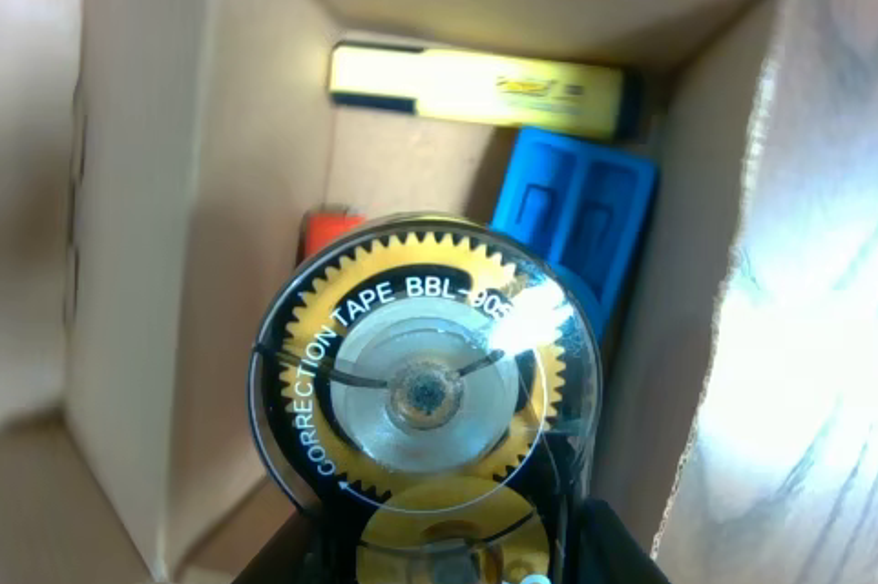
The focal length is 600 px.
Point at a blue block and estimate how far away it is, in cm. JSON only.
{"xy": [577, 187], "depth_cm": 21.4}
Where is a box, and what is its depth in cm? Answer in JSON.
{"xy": [218, 117], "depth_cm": 16.1}
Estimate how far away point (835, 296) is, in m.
0.23
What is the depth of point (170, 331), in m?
0.17
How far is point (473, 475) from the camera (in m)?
0.09
